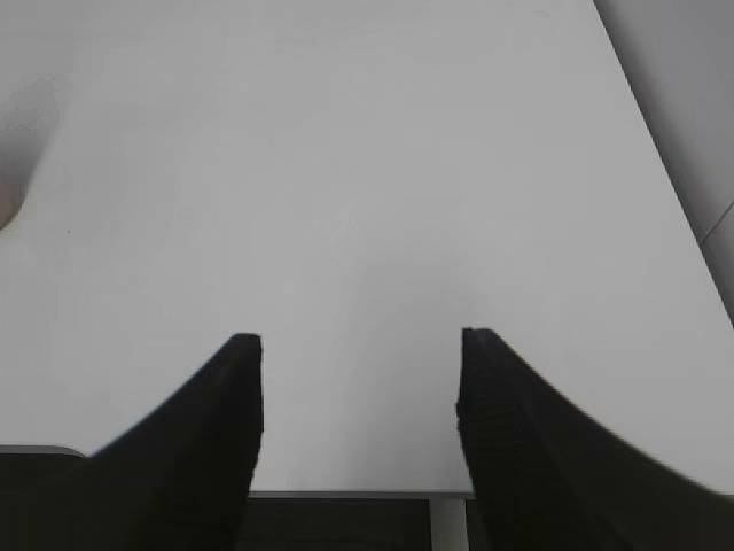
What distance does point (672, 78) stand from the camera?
524 mm

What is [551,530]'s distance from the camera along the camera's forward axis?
7.0 centimetres

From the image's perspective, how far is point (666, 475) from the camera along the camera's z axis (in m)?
0.07

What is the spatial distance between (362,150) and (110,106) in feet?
0.78

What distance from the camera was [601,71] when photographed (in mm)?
582

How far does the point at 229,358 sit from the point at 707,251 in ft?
1.56

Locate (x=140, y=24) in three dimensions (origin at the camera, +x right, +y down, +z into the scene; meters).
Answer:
(-0.244, -0.245, 0.604)

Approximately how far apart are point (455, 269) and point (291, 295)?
0.12 meters

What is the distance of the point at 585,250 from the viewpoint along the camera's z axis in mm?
441

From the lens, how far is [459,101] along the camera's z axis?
54.7 centimetres

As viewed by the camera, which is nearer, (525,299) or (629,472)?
(629,472)

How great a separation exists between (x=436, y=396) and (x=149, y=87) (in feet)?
1.31

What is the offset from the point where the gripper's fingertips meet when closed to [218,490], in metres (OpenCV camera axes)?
(-0.022, 0.011, -0.034)

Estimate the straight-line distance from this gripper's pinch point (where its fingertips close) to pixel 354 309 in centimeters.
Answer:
28.3

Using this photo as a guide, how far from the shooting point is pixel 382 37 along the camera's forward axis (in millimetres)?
608

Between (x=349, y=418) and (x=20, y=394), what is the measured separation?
0.682 feet

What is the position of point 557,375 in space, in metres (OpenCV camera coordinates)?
(0.126, 0.081, 0.377)

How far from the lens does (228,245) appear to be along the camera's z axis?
43.4cm

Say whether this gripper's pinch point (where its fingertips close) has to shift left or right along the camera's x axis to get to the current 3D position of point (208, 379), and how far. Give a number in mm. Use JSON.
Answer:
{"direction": "left", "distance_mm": 26}

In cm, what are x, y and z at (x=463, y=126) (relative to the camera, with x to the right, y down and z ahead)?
(8.8, -11.9, 52.5)

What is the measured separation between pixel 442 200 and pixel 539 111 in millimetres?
155

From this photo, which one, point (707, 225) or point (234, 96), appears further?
point (234, 96)

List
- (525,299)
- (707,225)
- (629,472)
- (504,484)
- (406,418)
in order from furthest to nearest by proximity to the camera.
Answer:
(707,225) → (525,299) → (406,418) → (504,484) → (629,472)

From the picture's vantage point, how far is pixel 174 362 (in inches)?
14.74

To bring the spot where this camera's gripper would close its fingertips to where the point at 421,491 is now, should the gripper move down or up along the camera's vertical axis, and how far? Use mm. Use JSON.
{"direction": "down", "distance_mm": 114}

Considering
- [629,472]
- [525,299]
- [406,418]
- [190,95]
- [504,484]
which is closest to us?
[629,472]
